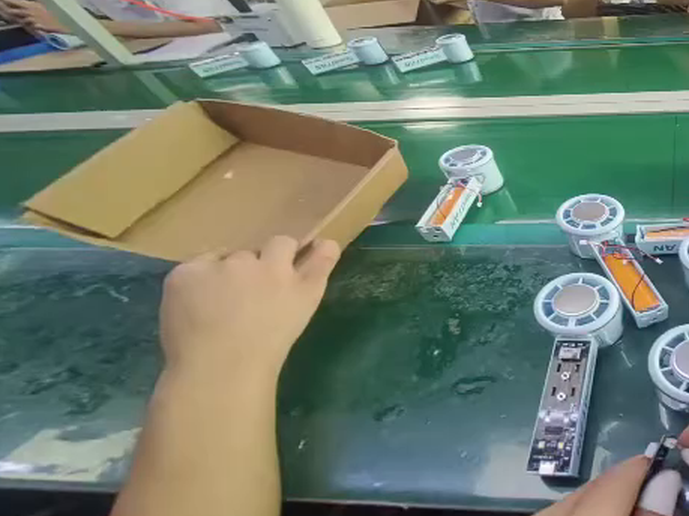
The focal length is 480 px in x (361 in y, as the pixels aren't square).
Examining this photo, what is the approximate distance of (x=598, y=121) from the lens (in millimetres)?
1126

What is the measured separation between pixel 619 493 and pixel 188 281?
335 mm

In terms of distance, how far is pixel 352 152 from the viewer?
59.8 centimetres

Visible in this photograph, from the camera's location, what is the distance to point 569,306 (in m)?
0.314

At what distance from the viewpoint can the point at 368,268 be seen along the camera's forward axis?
21.16 inches

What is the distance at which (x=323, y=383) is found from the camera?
45.1 centimetres

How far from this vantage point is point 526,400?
34.6 centimetres

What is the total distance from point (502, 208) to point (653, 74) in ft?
3.549

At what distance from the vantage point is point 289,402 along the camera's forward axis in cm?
45.4

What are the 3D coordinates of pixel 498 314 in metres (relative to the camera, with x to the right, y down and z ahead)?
(0.107, 0.067, 0.412)

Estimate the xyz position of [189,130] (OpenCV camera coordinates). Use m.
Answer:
(-0.142, -0.173, 0.629)

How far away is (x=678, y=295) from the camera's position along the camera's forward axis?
35.5 centimetres

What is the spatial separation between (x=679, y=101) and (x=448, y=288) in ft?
2.936

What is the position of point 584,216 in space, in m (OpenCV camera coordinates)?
(0.171, -0.037, 0.377)

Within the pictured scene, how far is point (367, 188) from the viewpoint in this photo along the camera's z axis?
20.39 inches
